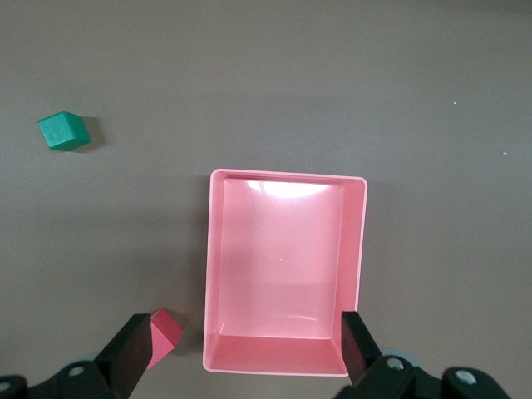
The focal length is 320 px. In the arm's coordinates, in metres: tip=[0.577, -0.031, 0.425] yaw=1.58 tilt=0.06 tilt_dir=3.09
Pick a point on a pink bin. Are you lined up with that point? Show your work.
Pink bin: at (285, 251)
Spot straight below the gripper: (259, 221)
Offset right in the picture ≈ 0.047 m
Offset up in the picture ≈ -0.055 m
Picture right, in the arm's axes = (cos(yaw), sin(yaw)) = (cos(1.58), sin(1.58)) = (-0.009, 1.000)
Picture up, in the arm's axes = (-sin(yaw), cos(yaw)) = (-1.000, -0.009)
Move = offset right × picture right + offset up × picture up = 0.047 × (-0.009, 1.000) + (-0.055) × (-1.000, -0.009) = (0.055, 0.047) m
Target = tip + move = (0.577, -0.031) + (0.055, 0.047) = (0.632, 0.016) m
Distance to move = √(0.055² + 0.047²) = 0.072 m
Lined up (within 0.02 m)? 0.072 ≥ 0.02, so no
